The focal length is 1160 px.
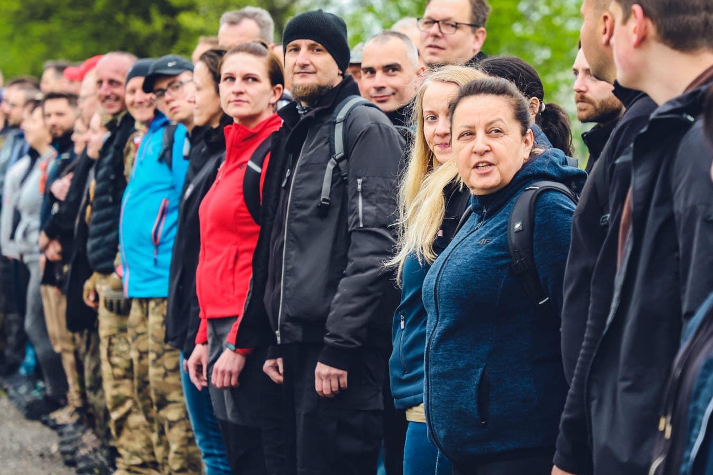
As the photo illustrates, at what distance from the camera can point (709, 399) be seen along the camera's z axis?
6.94 feet

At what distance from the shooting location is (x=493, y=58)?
473 centimetres

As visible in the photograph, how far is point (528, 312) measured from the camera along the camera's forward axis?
3.51 m

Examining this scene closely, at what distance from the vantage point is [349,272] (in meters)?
4.63

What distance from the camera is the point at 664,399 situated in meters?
2.37

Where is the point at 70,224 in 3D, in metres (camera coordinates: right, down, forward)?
(-2.03, -0.09, 8.29)

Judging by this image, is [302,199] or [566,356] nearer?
[566,356]

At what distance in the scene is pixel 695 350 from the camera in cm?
223

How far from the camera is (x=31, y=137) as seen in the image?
9601 mm

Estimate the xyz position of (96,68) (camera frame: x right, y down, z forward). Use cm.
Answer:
(-177, -115, 796)

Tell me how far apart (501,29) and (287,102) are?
1344 centimetres

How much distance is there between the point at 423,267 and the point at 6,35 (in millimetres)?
24185

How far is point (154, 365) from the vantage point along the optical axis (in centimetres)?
658

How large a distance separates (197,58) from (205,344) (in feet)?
5.73

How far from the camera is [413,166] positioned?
451 cm

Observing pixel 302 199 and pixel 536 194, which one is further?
pixel 302 199

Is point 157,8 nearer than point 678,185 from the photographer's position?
No

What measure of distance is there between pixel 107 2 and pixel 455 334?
22.7m

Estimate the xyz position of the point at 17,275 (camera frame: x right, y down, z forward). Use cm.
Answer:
(-304, 34, 1054)

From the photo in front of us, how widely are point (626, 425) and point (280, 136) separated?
287cm

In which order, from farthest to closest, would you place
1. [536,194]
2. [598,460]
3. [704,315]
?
[536,194], [598,460], [704,315]

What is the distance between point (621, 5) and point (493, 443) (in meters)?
1.38

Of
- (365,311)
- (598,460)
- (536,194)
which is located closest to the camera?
(598,460)
